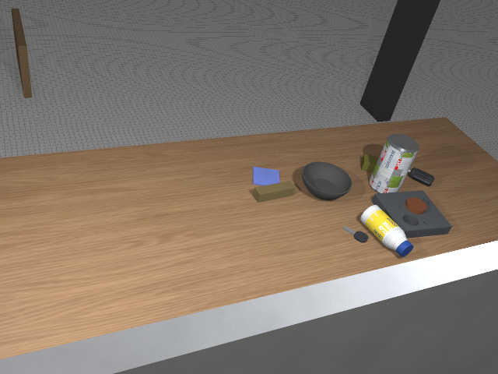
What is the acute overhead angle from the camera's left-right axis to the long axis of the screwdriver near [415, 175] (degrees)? 32
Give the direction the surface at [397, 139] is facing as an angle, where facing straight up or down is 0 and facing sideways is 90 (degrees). 0
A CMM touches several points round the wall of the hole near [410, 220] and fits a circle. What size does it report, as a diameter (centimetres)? 3.2
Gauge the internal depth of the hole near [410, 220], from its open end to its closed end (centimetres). 1.9
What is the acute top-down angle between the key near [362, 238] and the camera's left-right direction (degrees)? 34
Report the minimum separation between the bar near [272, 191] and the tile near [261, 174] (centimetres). 0.5
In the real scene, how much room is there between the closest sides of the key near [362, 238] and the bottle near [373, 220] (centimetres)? 1.1
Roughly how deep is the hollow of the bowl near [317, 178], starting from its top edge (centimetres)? 3.0
